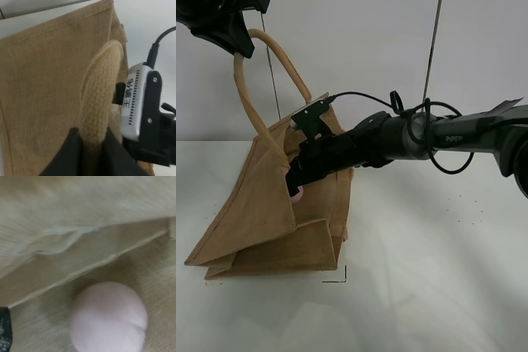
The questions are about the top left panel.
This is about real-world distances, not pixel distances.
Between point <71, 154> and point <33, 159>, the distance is 31.1cm.
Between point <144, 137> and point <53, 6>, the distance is 39.2cm.
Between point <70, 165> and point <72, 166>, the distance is 0.1cm.
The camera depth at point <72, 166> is 7.7cm.
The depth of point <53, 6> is 45.2cm.
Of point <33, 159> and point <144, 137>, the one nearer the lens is point <144, 137>.
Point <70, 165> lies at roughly 7.7cm from the camera.
